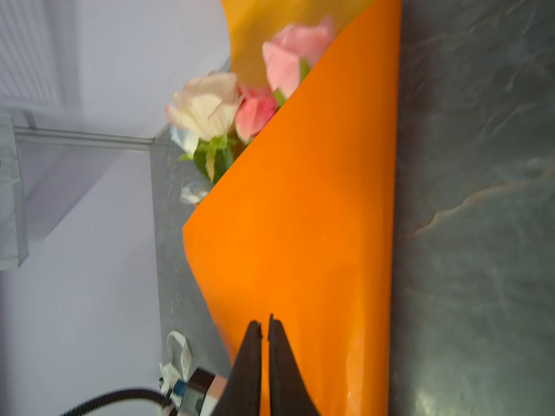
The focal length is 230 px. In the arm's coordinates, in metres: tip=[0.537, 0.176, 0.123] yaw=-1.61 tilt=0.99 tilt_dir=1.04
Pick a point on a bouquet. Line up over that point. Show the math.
Bouquet: pixel (219, 113)
Spot straight below the gripper: (375, 279)
Error right in the picture ≈ -0.117 m
Error up in the picture ≈ 0.116 m
Picture right, in the arm's axes = (cos(yaw), sin(yaw)) = (cos(-1.61), sin(-1.61)) = (-0.039, -0.999)
Picture up, in the arm's axes = (-sin(yaw), cos(yaw)) = (0.999, -0.039)
Move = error right × picture right + error up × picture up = -0.117 × (-0.039, -0.999) + 0.116 × (0.999, -0.039) = (0.120, 0.112) m
Goal = tip + move = (0.537, 0.176) + (0.120, 0.112) = (0.657, 0.288) m
Length of the move = √(0.120² + 0.112²) = 0.164 m
Lined up already (within 0.02 m)? 0.164 ≥ 0.02, so no
